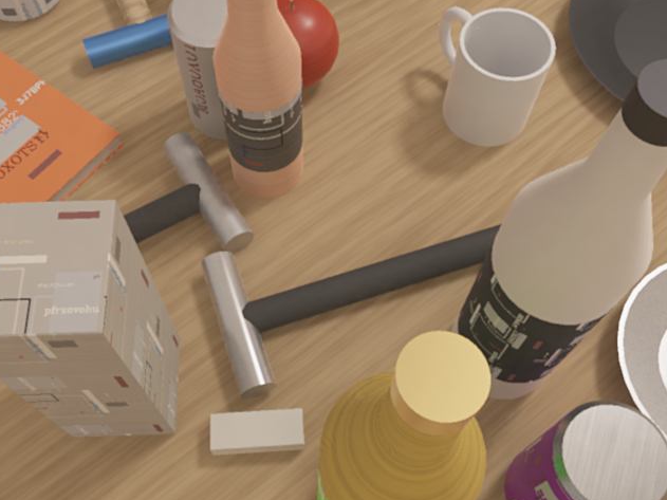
Let me know the depth of the hammer seen at (318, 298). (Unit: mm) Number only. 544
Let me know the depth of the bottle seen at (259, 77). (Unit: mm) Number only. 481
Let me know the depth of point (483, 76). (Unit: mm) Number only. 569
Let me know the depth of point (537, 358). (Unit: mm) Number only. 455
